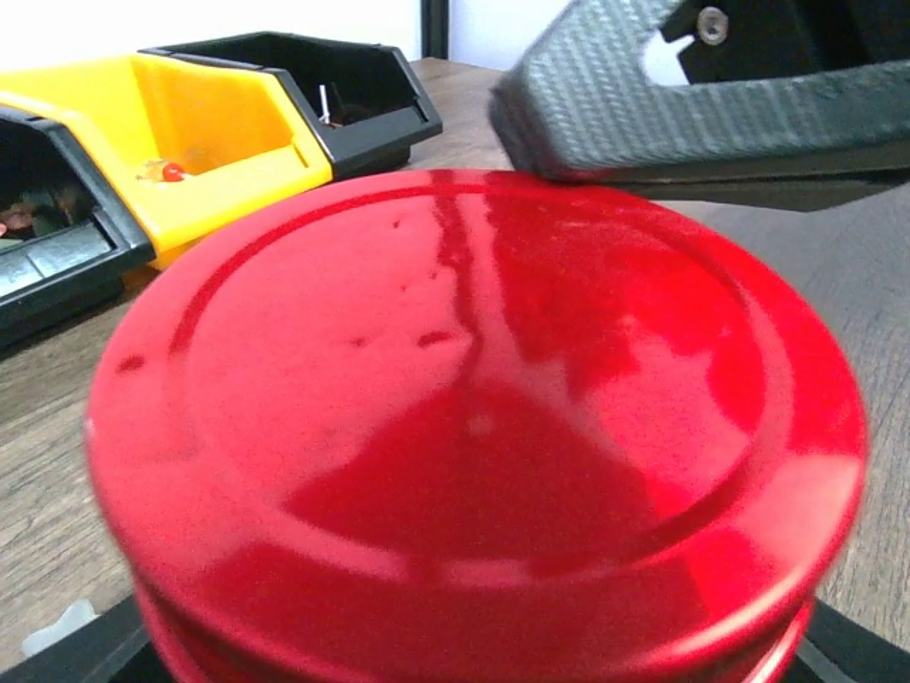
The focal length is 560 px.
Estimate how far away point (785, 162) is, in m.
0.07
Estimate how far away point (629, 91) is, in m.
0.07
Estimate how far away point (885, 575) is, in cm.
15.8
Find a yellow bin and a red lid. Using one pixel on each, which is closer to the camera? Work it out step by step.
Yellow bin: at (137, 110), depth ≈ 39.1 cm
Red lid: at (452, 426), depth ≈ 4.5 cm
Comparison: 4.5 < 39.1
Closer to the camera: red lid
